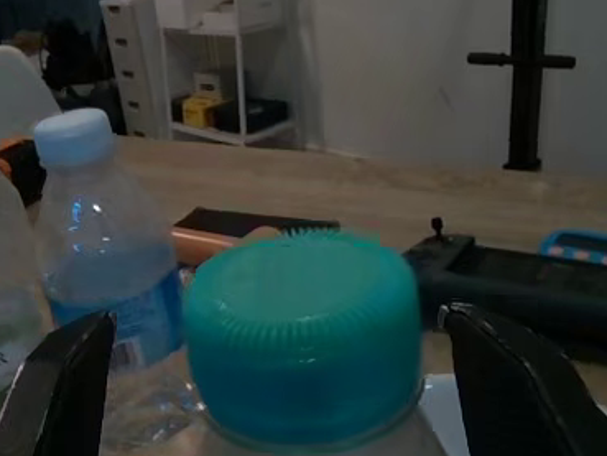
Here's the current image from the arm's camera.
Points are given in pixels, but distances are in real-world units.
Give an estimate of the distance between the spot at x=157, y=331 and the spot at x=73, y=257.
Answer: I'd say 4.5 cm.
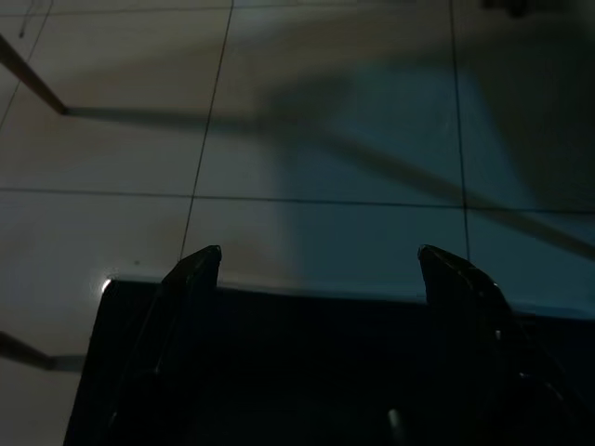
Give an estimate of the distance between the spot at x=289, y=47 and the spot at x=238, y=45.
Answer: I'd say 11.6 cm.
